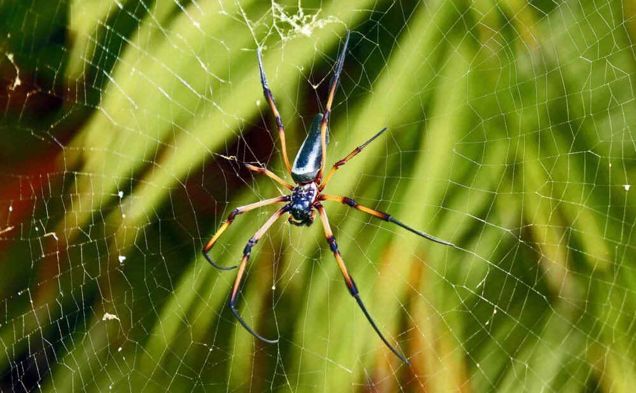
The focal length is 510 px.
Q: What's the minimum gripper opening that fits around the spider at <304, 197> in inches? Answer in JSON.
A: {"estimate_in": 2.8}
Q: What distance separates the spider at <304, 197> from the camera in inches? Answer in JSON.
A: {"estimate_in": 6.9}
